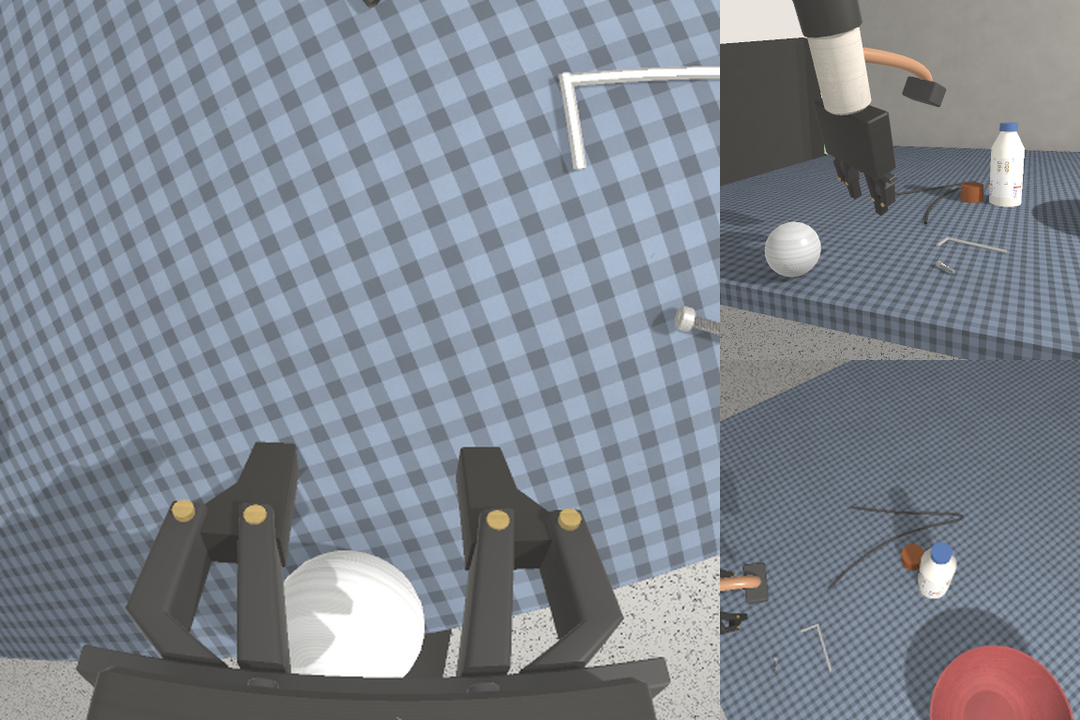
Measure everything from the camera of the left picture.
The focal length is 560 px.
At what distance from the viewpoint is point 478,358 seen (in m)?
0.180

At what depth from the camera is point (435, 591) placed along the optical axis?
0.212 meters

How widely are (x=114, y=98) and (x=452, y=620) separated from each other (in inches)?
9.73

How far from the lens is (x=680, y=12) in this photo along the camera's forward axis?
0.130m

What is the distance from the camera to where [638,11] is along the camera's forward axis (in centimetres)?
13.4

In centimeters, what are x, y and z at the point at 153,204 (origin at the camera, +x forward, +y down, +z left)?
(19.3, -5.7, 7.7)

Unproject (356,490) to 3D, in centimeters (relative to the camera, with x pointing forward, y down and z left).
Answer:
(20.6, 4.9, 0.2)

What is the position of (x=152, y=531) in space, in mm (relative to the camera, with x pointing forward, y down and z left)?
(242, 80, 97)

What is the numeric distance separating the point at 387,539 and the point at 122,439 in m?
0.121

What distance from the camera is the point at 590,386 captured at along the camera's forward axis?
172 mm

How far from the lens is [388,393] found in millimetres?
191

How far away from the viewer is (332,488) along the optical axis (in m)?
0.209

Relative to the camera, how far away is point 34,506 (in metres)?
0.264

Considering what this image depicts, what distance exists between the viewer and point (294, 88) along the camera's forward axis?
168 mm
